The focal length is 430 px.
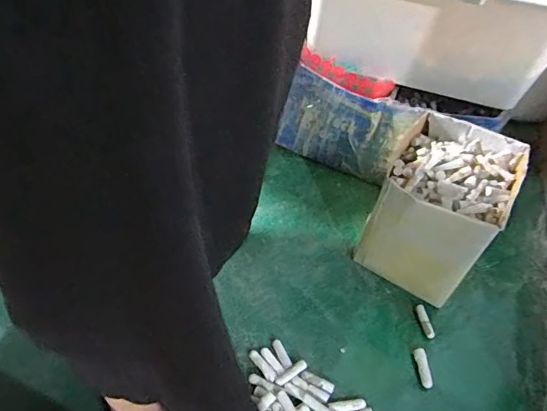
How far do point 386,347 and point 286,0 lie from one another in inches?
15.28

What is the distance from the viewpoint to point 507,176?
44.5 centimetres

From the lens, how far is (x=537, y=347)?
1.485 feet

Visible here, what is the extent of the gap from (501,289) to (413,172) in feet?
0.607

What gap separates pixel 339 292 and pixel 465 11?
0.304 metres

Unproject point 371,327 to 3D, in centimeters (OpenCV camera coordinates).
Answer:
(9.7, 12.2, 45.0)

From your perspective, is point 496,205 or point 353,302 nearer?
point 496,205

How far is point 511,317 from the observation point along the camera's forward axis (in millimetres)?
486

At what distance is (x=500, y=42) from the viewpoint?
0.454m

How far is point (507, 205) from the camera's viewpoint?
1.373 feet

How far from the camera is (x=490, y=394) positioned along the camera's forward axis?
0.419 metres

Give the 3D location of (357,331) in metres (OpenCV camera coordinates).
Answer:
(0.082, 0.126, 0.445)

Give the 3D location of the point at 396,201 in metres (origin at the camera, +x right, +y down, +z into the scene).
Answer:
(0.111, -0.004, 0.414)

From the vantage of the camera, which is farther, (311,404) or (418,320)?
(418,320)

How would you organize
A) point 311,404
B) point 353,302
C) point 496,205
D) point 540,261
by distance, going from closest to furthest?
point 311,404 < point 496,205 < point 353,302 < point 540,261

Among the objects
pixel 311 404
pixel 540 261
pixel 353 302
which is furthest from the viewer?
pixel 540 261

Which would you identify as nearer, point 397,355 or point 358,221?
point 397,355

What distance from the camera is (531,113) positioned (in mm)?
722

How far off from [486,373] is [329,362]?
0.484 feet

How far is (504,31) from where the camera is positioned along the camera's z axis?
442 millimetres

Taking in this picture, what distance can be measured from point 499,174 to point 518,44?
0.411 feet

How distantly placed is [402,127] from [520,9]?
149mm

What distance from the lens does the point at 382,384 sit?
16.12 inches
